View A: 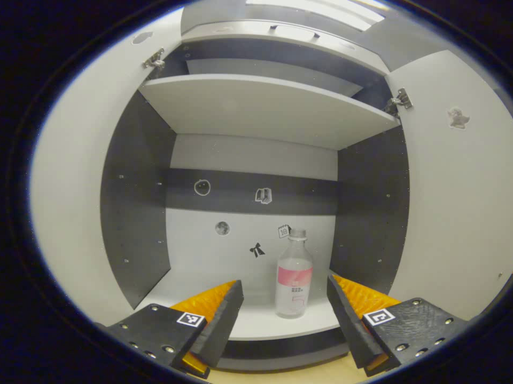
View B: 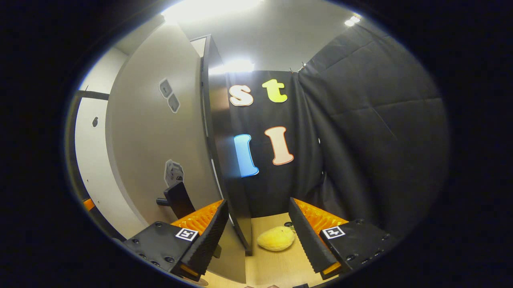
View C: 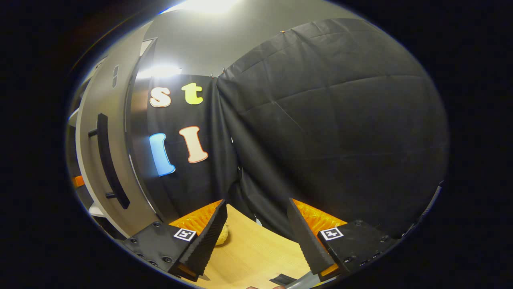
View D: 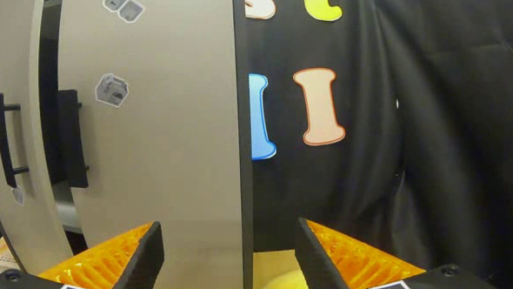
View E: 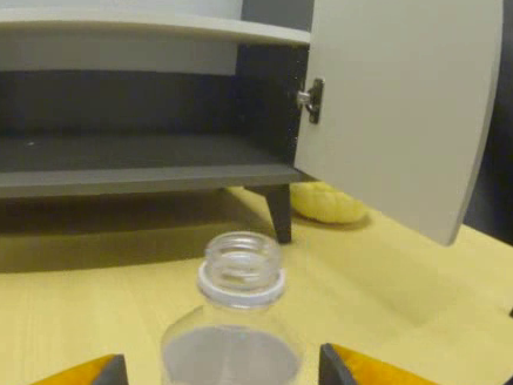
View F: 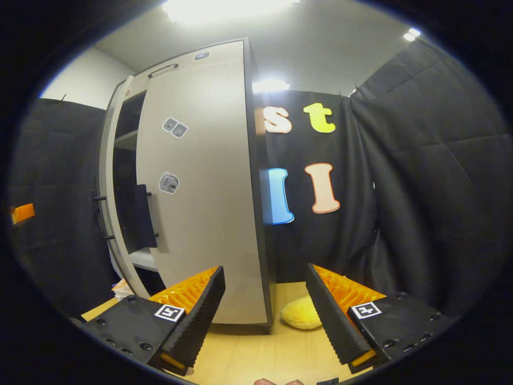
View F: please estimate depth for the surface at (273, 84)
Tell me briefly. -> 112.3 cm, roughly.
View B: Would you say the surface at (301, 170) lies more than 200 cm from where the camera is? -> No.
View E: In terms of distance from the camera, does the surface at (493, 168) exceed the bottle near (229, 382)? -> Yes.
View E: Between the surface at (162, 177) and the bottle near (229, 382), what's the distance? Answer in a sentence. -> My estimate is 30.7 cm.
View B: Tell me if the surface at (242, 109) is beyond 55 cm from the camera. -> Yes.
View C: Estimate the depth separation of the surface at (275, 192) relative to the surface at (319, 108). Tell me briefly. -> 27.5 cm farther.
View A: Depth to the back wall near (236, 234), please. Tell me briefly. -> 43.6 cm or so.
